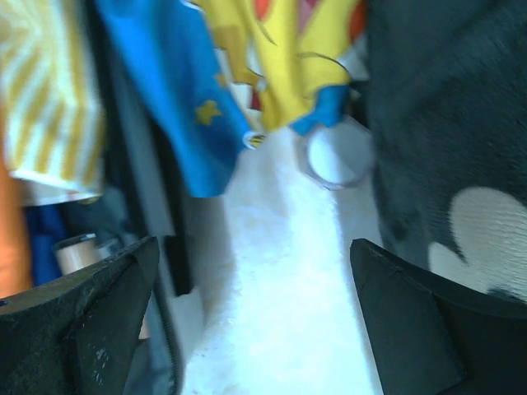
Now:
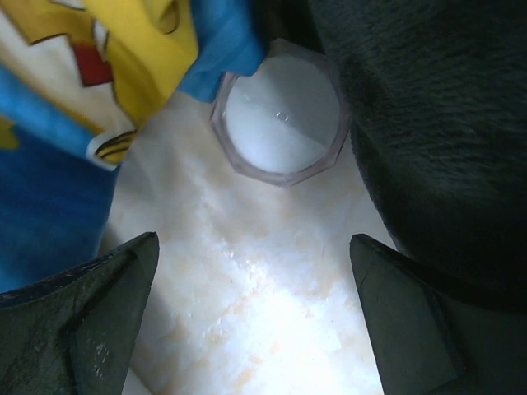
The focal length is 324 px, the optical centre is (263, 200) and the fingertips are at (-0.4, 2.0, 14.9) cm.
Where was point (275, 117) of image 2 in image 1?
[335, 152]
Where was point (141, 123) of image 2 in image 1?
[266, 134]
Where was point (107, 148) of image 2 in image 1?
[254, 138]
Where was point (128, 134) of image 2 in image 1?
[263, 136]
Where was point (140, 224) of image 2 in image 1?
[236, 191]
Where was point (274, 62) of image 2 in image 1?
[343, 125]
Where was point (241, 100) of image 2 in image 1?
[320, 139]
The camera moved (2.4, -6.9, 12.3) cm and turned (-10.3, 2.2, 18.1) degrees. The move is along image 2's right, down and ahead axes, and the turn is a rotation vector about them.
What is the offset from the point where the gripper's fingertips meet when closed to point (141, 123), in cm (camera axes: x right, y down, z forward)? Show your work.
In image 1: (266, 134)
Lens distortion: small
With the camera's turn undone = (266, 134) rotated by (10.3, -2.2, -18.1) degrees = (222, 76)
Shift in x = 222 - 141 = 81 px
Pixels from centre = 222 - 263 = -41 px
Depth = (focal length · move right - pixels from centre · move ahead) / shift = (324 · 2.4 - (-41) · 12.3) / 81 = (777.6 - (-504.3)) / 81 = 1281.9 / 81 = 15.8 cm
Right of the camera = (x - centre x) · depth / focal length = (141 - 263) · 15.8 / 324 = -5.9 cm
Down from the camera = (y - centre y) · depth / focal length = (123 - 200) · 15.8 / 324 = -3.8 cm
Offset = (right, down, depth) - fingertips = (-5.9, -3.8, 15.8) - (-0.4, 2.0, 14.9) = (-5.5, -5.8, 0.9) cm
Between the fingers? no
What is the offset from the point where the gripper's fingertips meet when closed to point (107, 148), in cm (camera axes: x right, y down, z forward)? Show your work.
In image 1: (254, 138)
Lens distortion: small
With the camera's turn undone = (254, 138) rotated by (10.3, -2.2, -18.1) degrees = (212, 84)
Shift in x = 212 - 107 = 105 px
Pixels from centre = 212 - 263 = -51 px
Depth = (focal length · move right - pixels from centre · move ahead) / shift = (324 · 2.4 - (-51) · 12.3) / 105 = (777.6 - (-627.3)) / 105 = 1404.9 / 105 = 13.4 cm
Right of the camera = (x - centre x) · depth / focal length = (107 - 263) · 13.4 / 324 = -6.5 cm
Down from the camera = (y - centre y) · depth / focal length = (148 - 200) · 13.4 / 324 = -2.2 cm
Offset = (right, down, depth) - fingertips = (-6.5, -2.2, 13.4) - (-0.4, 2.0, 14.9) = (-6.1, -4.2, -1.5) cm
Between the fingers? no
